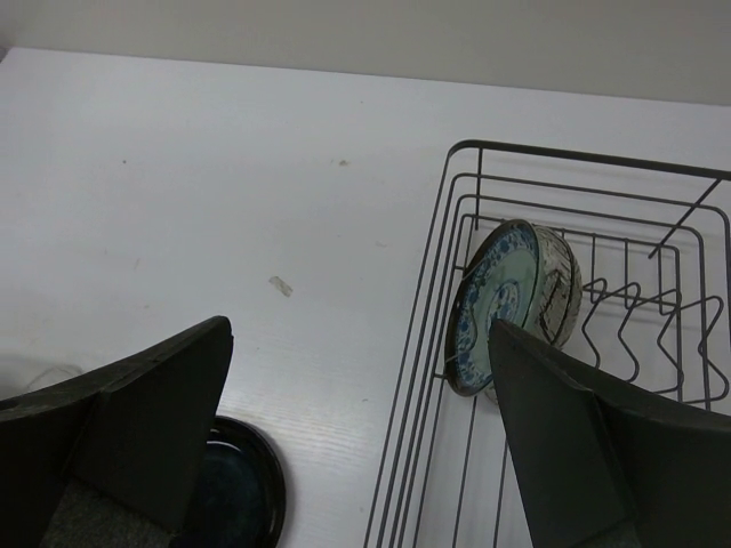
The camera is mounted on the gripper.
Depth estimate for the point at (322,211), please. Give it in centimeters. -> 51.0 cm
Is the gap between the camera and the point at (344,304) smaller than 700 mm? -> yes
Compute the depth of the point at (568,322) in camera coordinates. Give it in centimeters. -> 30.3 cm
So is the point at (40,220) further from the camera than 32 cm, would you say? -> yes
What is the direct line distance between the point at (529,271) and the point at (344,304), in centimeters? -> 19.8 cm
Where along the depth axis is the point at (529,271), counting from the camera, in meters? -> 0.332 m
